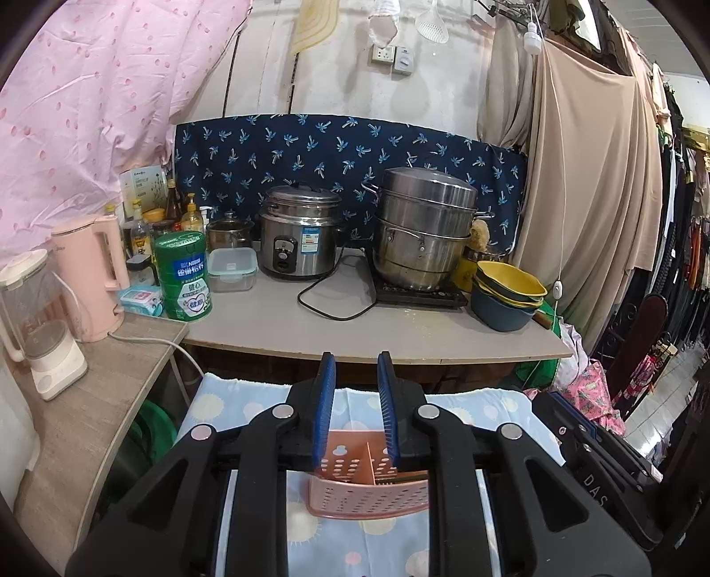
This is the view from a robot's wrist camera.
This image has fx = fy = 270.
### length the steel pot @ [412, 259] please
Measure in cm.
Roughly 24.7cm

### the steel pot @ [412, 259] or the pink perforated utensil basket @ [344, 489] nearer to camera
The pink perforated utensil basket

### Tell me the distance from the viewpoint to the rice cooker @ [299, 215]. Measure in cm.
Roughly 72.4cm

